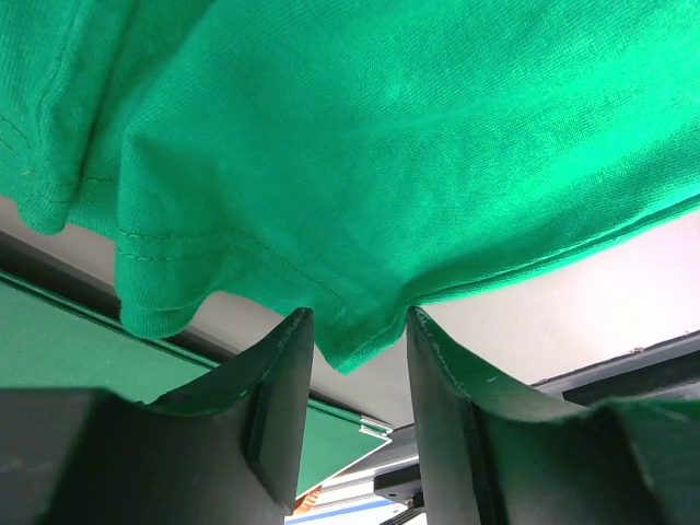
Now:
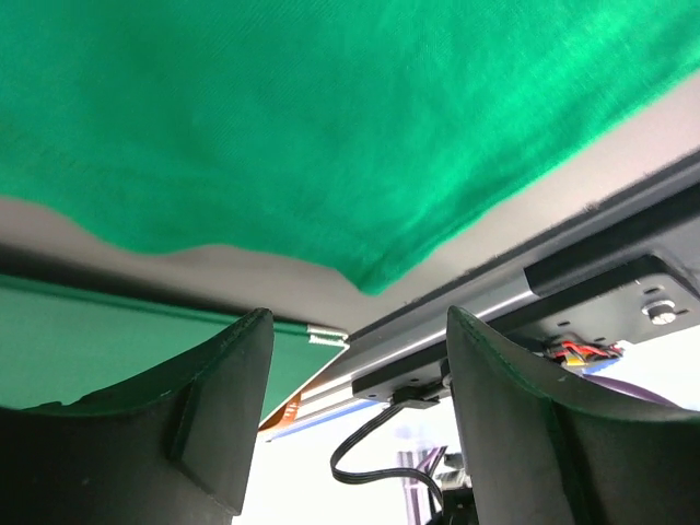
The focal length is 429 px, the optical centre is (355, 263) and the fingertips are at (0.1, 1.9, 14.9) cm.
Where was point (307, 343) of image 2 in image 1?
[357, 432]
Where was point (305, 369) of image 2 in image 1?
[347, 457]
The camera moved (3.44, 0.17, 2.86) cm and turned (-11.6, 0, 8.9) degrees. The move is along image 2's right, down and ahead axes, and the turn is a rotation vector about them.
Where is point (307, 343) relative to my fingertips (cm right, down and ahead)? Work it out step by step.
Same point in image 1: (357, 432)
Lens distortion: small
With the camera's turn undone = (357, 432) rotated by (11.6, 0, -8.9) degrees = (375, 336)
Disparity in x = 375 − 307 = 68 px
Pixels from centre = 375 − 355 = 20 px
Depth = (focal length × move right − pixels from centre × move ahead) / disparity = (429 × 3.44 − 20 × 2.86) / 68 = (1475.76 − 57.2) / 68 = 1418.56 / 68 = 20.9 cm
Right of the camera = (x − centre x) × depth / focal length = (307 − 355) × 20.9 / 429 = -2.3 cm
Down from the camera = (y − centre y) × depth / focal length = (343 − 263) × 20.9 / 429 = 3.9 cm
From the fingertips = (right, down, depth) − fingertips = (-2.3, 3.9, 20.9) − (0.1, 1.9, 14.9) = (-2.4, 2.0, 6.0) cm
Between the fingers? no
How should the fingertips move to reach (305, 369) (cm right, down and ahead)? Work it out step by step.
Same point in image 1: (347, 457)
Lens distortion: small
With the camera's turn undone = (347, 457) rotated by (11.6, 0, -8.9) degrees = (369, 359)
Disparity in x = 369 − 305 = 64 px
Pixels from centre = 369 − 355 = 14 px
Depth = (focal length × move right − pixels from centre × move ahead) / disparity = (429 × 3.44 − 14 × 2.86) / 64 = (1475.76 − 40.04) / 64 = 1435.72 / 64 = 22.4 cm
Right of the camera = (x − centre x) × depth / focal length = (305 − 355) × 22.4 / 429 = -2.6 cm
Down from the camera = (y − centre y) × depth / focal length = (369 − 263) × 22.4 / 429 = 5.5 cm
From the fingertips = (right, down, depth) − fingertips = (-2.6, 5.5, 22.4) − (0.1, 1.9, 14.9) = (-2.7, 3.6, 7.5) cm
Between the fingers? no
